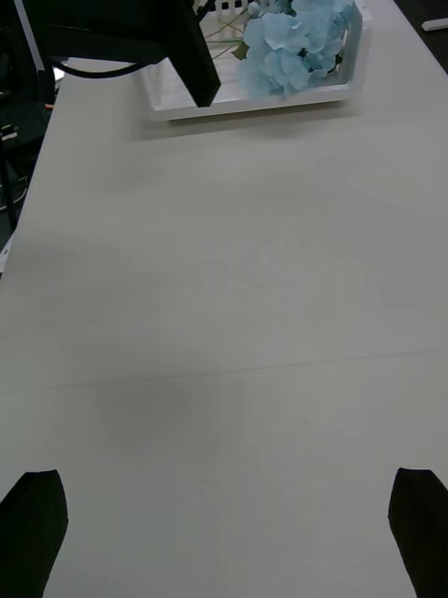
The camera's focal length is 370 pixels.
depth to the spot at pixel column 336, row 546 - 12.0 inches
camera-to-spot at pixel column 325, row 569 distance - 11.7 inches
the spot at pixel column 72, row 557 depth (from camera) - 12.6 inches
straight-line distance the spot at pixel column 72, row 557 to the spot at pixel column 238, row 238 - 15.2 inches
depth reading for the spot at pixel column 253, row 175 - 21.7 inches
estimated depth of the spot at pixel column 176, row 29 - 9.2 inches
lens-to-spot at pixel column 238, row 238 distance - 19.3 inches
